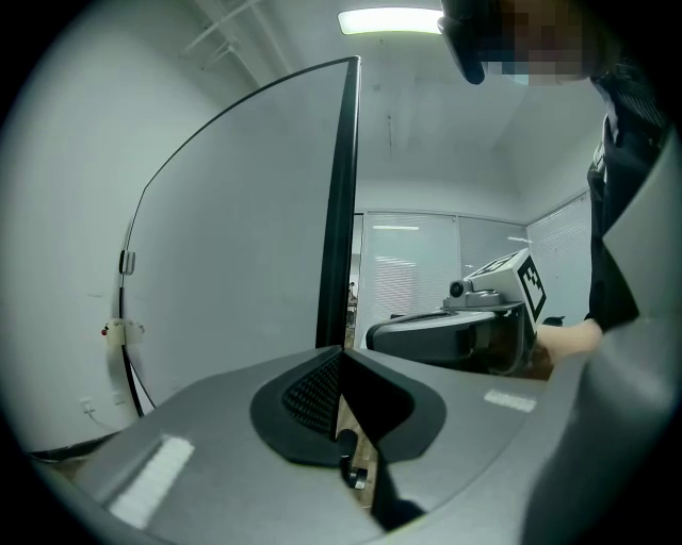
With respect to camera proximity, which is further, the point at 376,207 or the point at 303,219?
the point at 376,207

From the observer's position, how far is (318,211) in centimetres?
13.3

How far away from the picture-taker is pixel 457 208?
1.900 metres

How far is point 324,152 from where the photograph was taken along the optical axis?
14.0cm

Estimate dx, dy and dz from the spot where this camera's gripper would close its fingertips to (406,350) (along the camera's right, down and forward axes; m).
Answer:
(0.039, 0.005, -0.004)

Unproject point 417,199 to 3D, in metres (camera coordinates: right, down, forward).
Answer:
(1.061, -1.001, 2.041)

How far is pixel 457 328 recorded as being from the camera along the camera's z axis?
10.1 cm

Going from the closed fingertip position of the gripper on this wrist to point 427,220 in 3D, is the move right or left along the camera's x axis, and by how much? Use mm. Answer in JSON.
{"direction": "right", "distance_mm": 1155}

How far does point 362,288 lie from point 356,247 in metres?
0.614

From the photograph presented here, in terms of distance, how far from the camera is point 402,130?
1836 mm

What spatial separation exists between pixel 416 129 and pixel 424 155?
435 millimetres

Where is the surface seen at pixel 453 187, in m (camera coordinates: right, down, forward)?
(1.637, -1.216, 1.935)

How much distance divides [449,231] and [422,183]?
805 mm

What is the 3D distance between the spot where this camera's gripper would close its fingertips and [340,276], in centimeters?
5.2

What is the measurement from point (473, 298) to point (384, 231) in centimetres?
208.8

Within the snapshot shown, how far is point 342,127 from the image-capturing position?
0.462 feet

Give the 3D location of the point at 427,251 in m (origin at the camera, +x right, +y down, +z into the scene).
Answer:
(1.120, -0.245, 1.944)

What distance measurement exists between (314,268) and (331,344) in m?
0.061

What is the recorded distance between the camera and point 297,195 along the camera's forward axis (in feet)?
0.462

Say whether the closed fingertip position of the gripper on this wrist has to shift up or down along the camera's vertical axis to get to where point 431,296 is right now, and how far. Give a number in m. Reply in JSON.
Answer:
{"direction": "down", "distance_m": 0.276}

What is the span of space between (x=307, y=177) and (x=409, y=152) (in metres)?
2.892

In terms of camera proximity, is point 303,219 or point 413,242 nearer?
point 303,219

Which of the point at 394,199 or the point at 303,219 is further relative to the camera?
the point at 394,199

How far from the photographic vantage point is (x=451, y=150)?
1.960 metres

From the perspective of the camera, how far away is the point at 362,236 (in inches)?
85.12
